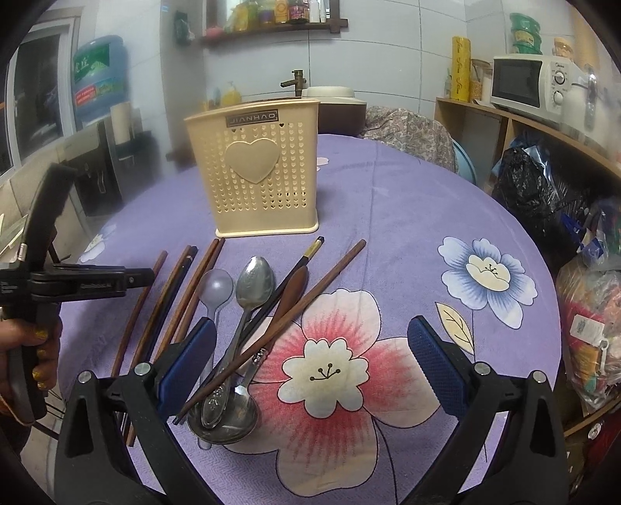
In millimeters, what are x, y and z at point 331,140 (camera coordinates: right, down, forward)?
(55, -298, 598)

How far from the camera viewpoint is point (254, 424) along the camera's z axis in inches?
4.63

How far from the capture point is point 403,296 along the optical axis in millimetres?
208

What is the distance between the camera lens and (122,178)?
0.743m

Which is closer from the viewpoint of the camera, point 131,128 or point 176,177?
point 176,177

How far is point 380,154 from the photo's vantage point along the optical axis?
0.526m

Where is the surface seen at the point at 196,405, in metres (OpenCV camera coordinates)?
(-0.078, 0.106, 0.125)

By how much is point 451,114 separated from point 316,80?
2.518 feet

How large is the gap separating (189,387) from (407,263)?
233mm

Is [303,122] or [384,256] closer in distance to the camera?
[303,122]

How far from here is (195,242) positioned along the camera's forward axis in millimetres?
285

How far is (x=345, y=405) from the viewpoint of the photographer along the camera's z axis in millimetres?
135

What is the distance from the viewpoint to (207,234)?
299 mm

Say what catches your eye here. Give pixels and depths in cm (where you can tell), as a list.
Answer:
- microwave [540,84]
- metal spoon [254,284]: 20.9 cm
- metal ladle [223,420]: 11.7 cm
- translucent plastic spoon [217,289]: 20.7 cm
- beige perforated utensil holder [260,171]: 24.0 cm

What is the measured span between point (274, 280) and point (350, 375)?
0.118 m

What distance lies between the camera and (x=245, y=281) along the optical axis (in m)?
0.210

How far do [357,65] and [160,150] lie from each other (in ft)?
3.470

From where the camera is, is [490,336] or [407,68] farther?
[407,68]
